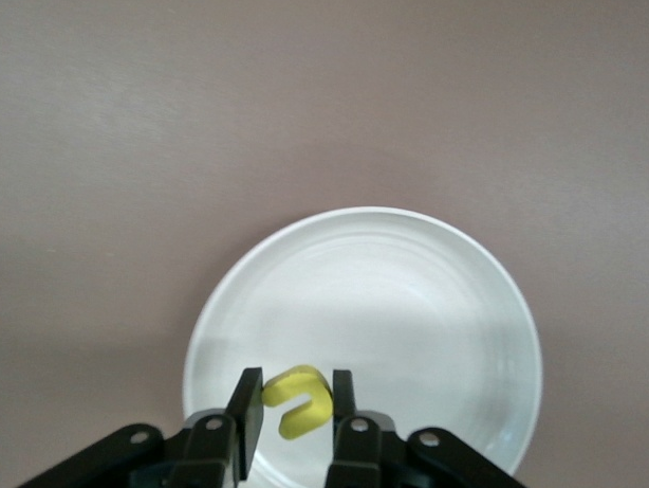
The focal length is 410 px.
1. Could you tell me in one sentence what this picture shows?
A black two-fingered gripper holds a curved yellow piece over a round white dish on a plain brownish surface.
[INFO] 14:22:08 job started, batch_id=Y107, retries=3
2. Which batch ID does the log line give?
The batch ID is Y107.
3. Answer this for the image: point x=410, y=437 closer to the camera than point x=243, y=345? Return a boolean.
true
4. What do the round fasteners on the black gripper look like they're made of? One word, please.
Metal
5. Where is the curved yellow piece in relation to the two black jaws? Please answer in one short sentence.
The yellow piece is between the two black jaws.
